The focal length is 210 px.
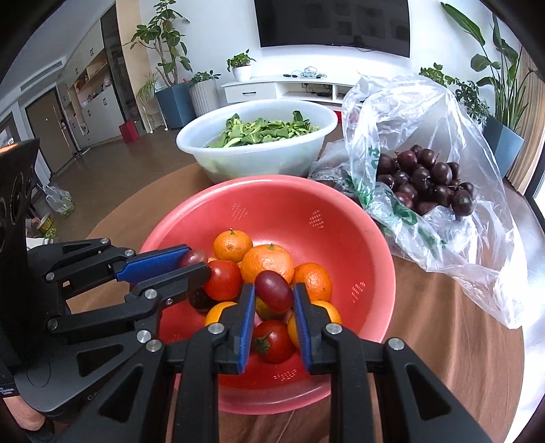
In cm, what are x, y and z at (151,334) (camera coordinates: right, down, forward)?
(-5.4, 4.4, 7.4)

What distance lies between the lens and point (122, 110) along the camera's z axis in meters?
2.038

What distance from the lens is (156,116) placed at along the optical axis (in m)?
2.066

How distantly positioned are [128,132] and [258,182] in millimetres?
3010

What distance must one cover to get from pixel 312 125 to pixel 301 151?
0.412 ft

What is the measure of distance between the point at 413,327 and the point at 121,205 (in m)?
0.453

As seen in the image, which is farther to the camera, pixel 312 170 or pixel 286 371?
pixel 312 170

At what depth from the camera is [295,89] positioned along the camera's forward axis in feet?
5.258

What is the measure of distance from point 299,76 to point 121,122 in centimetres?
266.9

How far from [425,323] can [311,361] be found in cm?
14.7

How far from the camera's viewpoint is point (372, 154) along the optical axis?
17.5 cm

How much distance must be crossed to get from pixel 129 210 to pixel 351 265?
342 millimetres

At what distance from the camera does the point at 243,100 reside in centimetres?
161.8

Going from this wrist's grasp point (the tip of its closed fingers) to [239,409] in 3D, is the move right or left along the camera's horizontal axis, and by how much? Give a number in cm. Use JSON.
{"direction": "left", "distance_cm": 1.8}

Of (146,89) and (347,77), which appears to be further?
(146,89)

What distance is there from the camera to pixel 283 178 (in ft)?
0.640

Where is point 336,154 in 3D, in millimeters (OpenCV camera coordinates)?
(70, -92, 212)

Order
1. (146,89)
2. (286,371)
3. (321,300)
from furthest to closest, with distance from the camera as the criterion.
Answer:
(146,89)
(321,300)
(286,371)

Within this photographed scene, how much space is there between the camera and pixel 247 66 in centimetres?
141.0

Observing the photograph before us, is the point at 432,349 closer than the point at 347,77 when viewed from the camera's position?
Yes

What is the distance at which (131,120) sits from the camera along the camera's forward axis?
2.065 meters

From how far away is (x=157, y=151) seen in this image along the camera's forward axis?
5.536ft

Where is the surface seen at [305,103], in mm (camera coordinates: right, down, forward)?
(57, -234, 310)

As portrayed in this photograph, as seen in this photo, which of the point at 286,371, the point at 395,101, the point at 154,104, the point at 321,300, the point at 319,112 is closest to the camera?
the point at 286,371

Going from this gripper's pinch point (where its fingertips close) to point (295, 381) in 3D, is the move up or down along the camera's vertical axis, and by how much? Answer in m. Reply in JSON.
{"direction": "down", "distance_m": 0.040}

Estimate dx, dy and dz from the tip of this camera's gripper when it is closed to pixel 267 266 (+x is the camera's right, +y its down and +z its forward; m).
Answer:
(-0.005, -0.016, 0.012)

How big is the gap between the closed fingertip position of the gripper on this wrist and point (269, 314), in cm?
2.5
